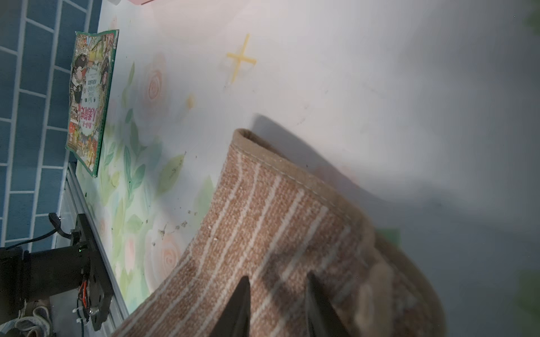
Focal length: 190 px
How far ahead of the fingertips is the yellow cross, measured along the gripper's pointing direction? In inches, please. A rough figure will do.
~4 in

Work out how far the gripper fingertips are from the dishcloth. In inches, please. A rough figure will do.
~1 in

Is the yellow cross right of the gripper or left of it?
left

